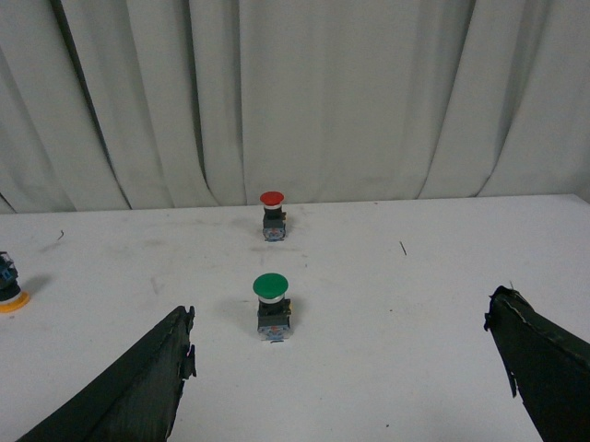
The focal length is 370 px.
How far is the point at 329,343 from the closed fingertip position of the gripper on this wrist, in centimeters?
34.4

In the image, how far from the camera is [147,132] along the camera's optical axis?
618mm

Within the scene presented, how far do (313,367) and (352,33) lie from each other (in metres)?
0.464

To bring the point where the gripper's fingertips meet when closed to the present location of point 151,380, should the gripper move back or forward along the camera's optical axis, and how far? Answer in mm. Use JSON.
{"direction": "back", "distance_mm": 23}

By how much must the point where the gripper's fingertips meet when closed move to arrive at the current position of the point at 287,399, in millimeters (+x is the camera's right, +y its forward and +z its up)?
(-16, 265, -151)

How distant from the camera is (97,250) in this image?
601mm

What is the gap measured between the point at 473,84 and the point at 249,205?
438mm

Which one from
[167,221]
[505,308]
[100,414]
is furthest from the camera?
[167,221]

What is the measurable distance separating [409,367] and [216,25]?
51.6 cm

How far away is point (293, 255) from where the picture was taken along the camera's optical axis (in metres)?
0.572

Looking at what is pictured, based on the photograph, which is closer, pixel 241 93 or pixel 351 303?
pixel 351 303

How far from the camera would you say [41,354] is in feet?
1.390

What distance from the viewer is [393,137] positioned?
0.634m

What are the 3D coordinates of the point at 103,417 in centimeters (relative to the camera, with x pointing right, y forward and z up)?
(-3.3, 6.3, -3.3)

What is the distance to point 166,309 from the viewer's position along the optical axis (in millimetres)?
481

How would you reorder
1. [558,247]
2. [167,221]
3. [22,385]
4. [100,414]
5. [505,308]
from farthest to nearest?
[167,221]
[558,247]
[22,385]
[505,308]
[100,414]

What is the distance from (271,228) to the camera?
594 mm

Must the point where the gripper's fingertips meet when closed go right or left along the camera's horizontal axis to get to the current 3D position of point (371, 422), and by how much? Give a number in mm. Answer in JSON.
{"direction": "right", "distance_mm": 63}

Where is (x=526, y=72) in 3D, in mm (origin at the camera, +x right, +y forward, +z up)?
(372, 585, 247)

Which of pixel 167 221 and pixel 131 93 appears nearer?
pixel 131 93

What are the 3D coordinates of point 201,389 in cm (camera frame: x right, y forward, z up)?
(-9.8, 37.9, -17.0)

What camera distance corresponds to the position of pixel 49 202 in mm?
708

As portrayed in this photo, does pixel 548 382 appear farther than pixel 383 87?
No

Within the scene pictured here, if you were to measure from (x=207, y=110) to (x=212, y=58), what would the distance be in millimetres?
80

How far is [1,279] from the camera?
0.459 metres

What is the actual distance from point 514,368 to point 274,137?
0.572 metres

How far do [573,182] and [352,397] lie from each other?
0.640m
